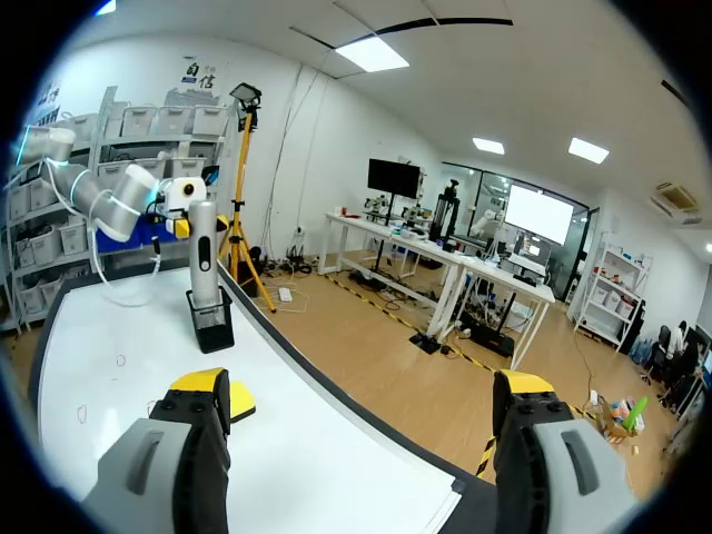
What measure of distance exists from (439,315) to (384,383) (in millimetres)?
813

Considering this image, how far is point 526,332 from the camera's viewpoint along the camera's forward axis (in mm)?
1709

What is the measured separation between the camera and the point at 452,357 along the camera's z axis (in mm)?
1732

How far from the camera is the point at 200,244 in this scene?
0.976ft

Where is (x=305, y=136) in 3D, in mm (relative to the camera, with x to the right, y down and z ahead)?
(-698, -1688, 2502)

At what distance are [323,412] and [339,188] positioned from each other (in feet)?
10.809

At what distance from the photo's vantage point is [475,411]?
1.192 metres

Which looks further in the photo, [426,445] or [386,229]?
[386,229]

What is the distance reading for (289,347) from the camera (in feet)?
1.426

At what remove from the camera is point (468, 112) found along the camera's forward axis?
8.540ft

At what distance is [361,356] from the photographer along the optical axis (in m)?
1.585

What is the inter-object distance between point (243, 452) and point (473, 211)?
5.987 m

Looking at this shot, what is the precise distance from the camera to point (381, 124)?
334.4 cm

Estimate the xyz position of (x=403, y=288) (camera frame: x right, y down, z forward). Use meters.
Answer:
(0.438, 0.172, 2.445)

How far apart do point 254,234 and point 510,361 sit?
3.012 meters

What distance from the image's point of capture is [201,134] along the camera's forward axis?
118.6cm

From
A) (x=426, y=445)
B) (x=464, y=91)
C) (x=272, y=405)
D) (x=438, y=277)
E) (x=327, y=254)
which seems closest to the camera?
(x=272, y=405)

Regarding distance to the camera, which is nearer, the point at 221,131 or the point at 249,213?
the point at 221,131

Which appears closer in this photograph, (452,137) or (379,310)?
(379,310)

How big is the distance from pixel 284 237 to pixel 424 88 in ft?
8.965

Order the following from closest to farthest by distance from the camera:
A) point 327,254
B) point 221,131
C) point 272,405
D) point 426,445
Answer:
point 272,405 → point 426,445 → point 221,131 → point 327,254

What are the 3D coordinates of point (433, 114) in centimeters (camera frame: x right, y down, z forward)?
(116.9, -258.4, 306.6)

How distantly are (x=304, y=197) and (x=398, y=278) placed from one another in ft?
5.506
